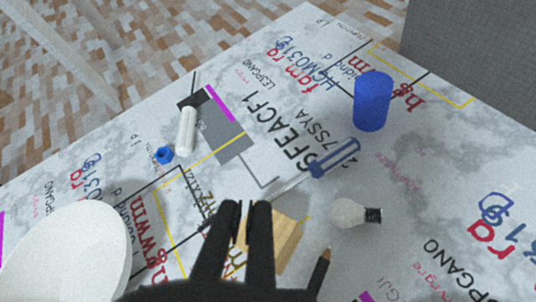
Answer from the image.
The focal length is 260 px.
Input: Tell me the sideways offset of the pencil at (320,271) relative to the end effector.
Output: Right 5.5 centimeters
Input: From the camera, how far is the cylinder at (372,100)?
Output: 23.3 centimeters
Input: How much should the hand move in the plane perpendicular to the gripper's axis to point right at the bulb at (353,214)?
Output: Right 8.2 centimeters / down 2.8 centimeters
